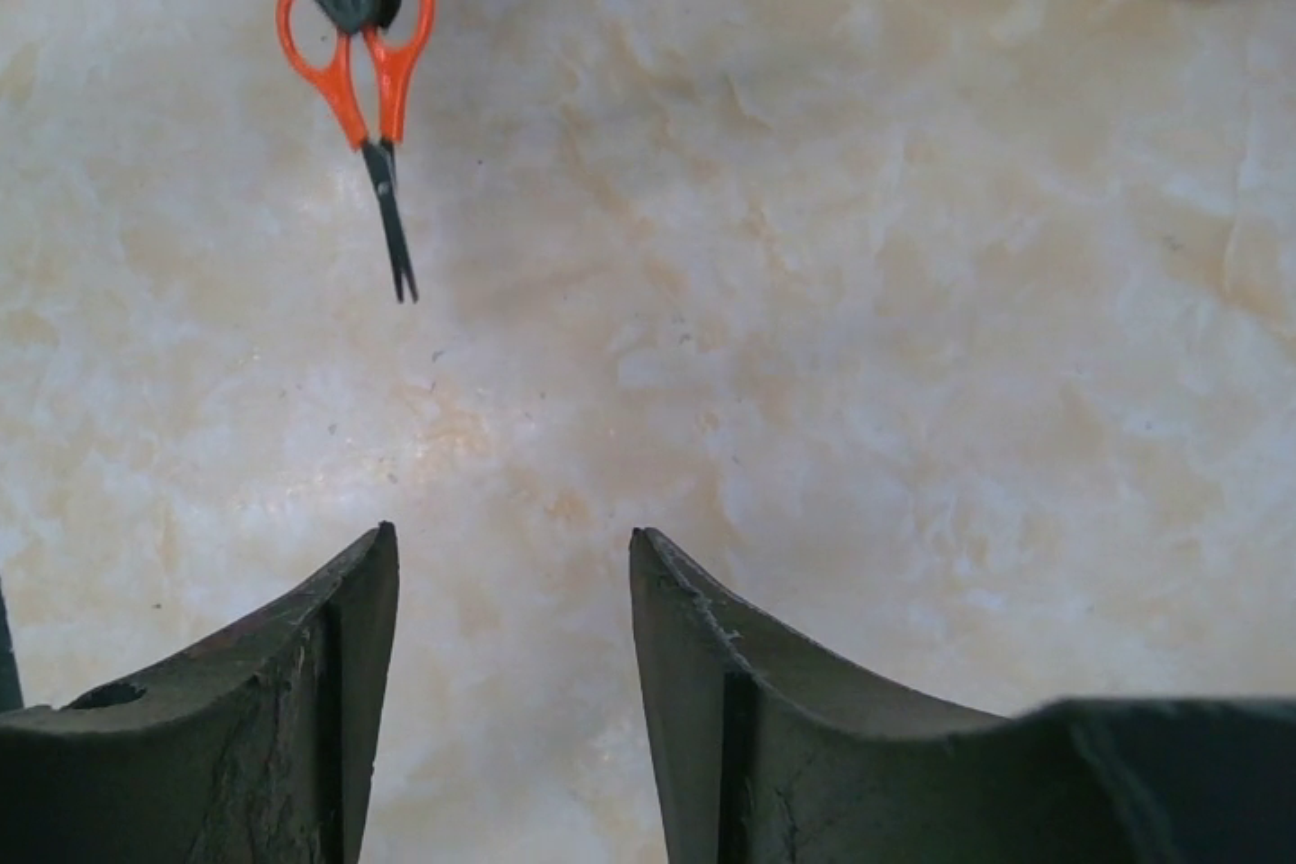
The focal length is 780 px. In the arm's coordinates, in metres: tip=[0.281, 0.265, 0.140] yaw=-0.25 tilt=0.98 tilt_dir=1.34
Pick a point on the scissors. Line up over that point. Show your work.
Scissors: at (391, 76)
Spot straight below the gripper: (526, 535)
Error right in the image ≈ -0.035 m
Error up in the image ≈ 0.123 m
Image right, in the arm's axes = (cos(yaw), sin(yaw)) = (cos(-0.25), sin(-0.25)) = (0.969, -0.247)
Image up, in the arm's axes = (-sin(yaw), cos(yaw)) = (0.247, 0.969)
Move = error right × image right + error up × image up = -0.035 × (0.969, -0.247) + 0.123 × (0.247, 0.969) = (-0.004, 0.128) m
Goal = tip + move = (0.281, 0.265) + (-0.004, 0.128) = (0.277, 0.393) m
Distance to move = √((-0.004)² + 0.128²) = 0.128 m
Lined up to begin with (within 0.02 m)? 0.128 ≥ 0.02, so no
